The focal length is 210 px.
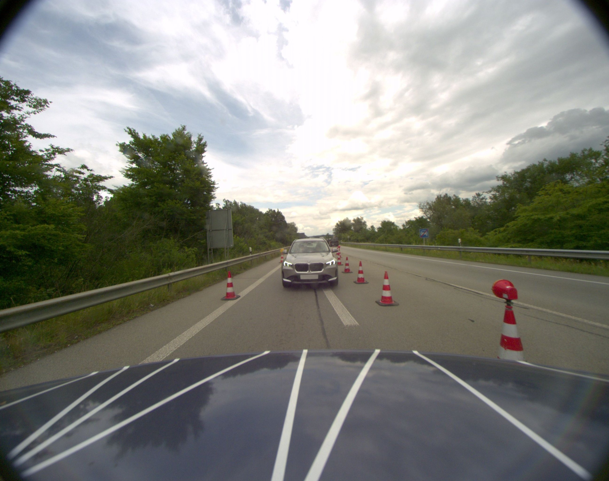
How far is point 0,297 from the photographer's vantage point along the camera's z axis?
4289 millimetres

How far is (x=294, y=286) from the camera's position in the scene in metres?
6.40

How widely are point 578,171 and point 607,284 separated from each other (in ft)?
35.9

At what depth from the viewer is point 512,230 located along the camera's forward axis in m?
14.7

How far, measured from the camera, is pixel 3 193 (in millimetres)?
5270

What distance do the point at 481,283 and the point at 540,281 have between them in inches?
73.3

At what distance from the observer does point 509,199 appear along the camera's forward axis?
47.9 meters

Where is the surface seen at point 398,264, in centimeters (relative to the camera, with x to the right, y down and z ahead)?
(559, 131, 1293)

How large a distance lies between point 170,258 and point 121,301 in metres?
5.26

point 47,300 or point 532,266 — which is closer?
point 47,300

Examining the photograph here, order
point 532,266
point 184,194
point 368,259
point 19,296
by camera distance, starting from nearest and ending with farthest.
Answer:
1. point 19,296
2. point 532,266
3. point 184,194
4. point 368,259

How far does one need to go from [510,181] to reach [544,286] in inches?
2895

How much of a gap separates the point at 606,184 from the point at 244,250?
1002 inches

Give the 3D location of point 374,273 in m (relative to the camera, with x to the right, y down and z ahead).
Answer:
(3.20, 1.44, 9.94)

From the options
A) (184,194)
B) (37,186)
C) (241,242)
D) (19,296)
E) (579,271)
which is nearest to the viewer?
(19,296)

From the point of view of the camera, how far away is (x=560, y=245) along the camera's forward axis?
12.1 meters

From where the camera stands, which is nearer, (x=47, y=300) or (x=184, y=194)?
(x=47, y=300)

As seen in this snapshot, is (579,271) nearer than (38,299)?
No

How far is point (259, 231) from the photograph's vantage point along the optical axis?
150 ft

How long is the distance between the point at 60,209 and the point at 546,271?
1618 cm

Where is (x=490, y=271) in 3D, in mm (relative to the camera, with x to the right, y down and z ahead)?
(8114, 1247, 9370)

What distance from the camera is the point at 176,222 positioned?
44.7ft

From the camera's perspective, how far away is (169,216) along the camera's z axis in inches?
552
